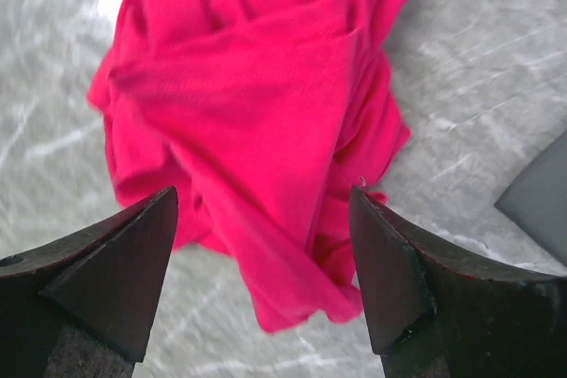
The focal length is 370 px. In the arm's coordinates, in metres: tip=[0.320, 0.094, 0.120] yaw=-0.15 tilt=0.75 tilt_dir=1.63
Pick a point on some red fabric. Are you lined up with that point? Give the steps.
Red fabric: pixel (240, 91)
Spot straight below the gripper: (282, 172)
Gap right in the image ≈ -0.021 m
Gap up in the image ≈ 0.042 m
Image right, in the arm's axes = (cos(yaw), sin(yaw)) = (cos(-0.15), sin(-0.15)) = (0.989, -0.149)
Image up, in the arm's axes = (-sin(yaw), cos(yaw)) = (0.149, 0.989)
Move = gap right · image right + gap up · image up = -0.021 · (0.989, -0.149) + 0.042 · (0.149, 0.989) = (-0.015, 0.045) m
Goal = tip + move = (0.320, 0.094) + (-0.015, 0.045) = (0.305, 0.139) m
Distance to move = √((-0.015)² + 0.045²) = 0.047 m
Lined up (within 0.02 m)? 0.047 ≥ 0.02, so no
